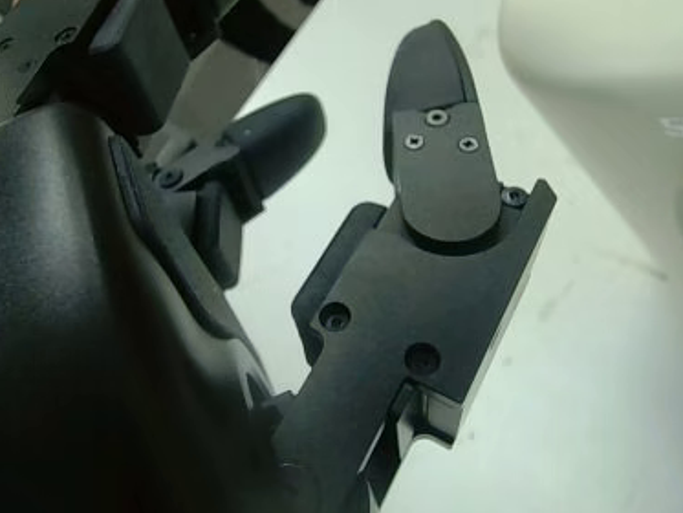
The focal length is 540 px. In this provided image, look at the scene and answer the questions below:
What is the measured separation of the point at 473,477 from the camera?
261mm

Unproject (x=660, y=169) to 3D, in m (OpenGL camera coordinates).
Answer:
(0.075, 0.021, -0.138)

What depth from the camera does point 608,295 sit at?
258 mm

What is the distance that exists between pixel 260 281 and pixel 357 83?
0.18 metres

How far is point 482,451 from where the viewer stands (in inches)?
10.35

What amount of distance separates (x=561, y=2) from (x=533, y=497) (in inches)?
7.94

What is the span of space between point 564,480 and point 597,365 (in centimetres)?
5.1

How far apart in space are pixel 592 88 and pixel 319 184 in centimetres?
31.2

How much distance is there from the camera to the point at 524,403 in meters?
0.26

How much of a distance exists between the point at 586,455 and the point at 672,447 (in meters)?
0.03

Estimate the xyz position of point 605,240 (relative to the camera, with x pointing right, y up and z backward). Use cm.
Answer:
(12.2, 0.7, -26.8)

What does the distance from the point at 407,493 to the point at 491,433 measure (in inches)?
2.09

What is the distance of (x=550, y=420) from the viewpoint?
0.25 m

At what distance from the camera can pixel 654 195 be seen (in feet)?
0.51

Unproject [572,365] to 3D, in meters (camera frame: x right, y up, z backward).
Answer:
(0.102, -0.048, -0.255)

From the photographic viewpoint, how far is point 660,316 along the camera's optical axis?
242mm

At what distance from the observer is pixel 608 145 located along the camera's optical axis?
0.458 feet

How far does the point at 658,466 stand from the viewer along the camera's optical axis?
0.22m
